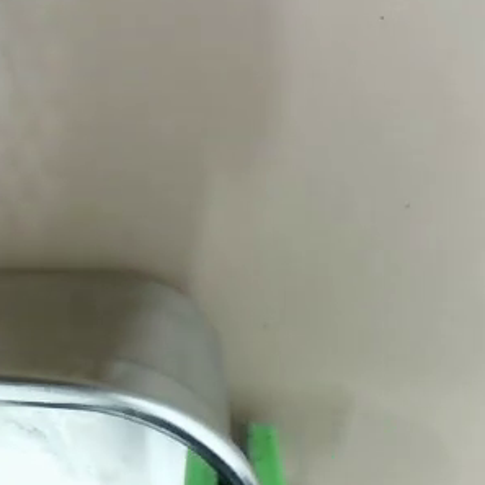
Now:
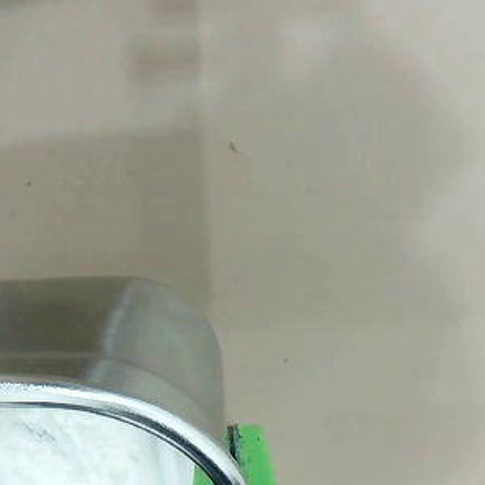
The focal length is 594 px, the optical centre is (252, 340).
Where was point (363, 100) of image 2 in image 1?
[415, 240]
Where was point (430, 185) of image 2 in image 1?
[484, 373]
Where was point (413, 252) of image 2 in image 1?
[434, 454]
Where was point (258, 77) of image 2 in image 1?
[233, 178]
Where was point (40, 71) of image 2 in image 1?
out of view
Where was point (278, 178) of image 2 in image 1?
[245, 349]
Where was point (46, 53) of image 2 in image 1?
out of view
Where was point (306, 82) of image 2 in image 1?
[321, 197]
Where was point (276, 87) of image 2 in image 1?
[265, 200]
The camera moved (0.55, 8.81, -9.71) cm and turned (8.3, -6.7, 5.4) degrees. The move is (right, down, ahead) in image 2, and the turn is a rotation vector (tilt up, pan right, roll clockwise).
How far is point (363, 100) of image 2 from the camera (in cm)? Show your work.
In image 1: (415, 240)
Lens distortion: too large to triangulate
Estimated depth ≈ 22.2 cm
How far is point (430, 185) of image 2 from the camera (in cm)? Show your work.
In image 1: (484, 373)
Lens distortion: too large to triangulate
Estimated depth ≈ 23.6 cm
